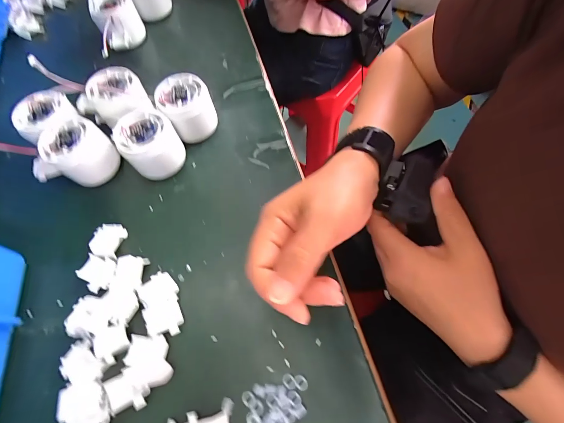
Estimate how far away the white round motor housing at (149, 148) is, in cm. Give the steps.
Opposite edges: (129, 112), (168, 178)
Real span ~ 8.3 cm
Span in the image = sqrt((168 - 129)**2 + (178 - 112)**2) = 77 px
Focal length ~ 280 px
Depth = focal length * real span / span in the image = 280 * 8.3 / 77 = 30.2 cm
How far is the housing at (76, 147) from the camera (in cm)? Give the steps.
Opposite edges: (33, 159), (120, 159)
Real span ~ 9.4 cm
Span in the image = 120 - 33 = 87 px
Depth = focal length * real span / span in the image = 280 * 9.4 / 87 = 30.3 cm
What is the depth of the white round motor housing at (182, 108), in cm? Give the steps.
Opposite edges: (166, 77), (210, 136)
Real span ~ 8.5 cm
Span in the image = sqrt((210 - 166)**2 + (136 - 77)**2) = 74 px
Depth = focal length * real span / span in the image = 280 * 8.5 / 74 = 32.2 cm
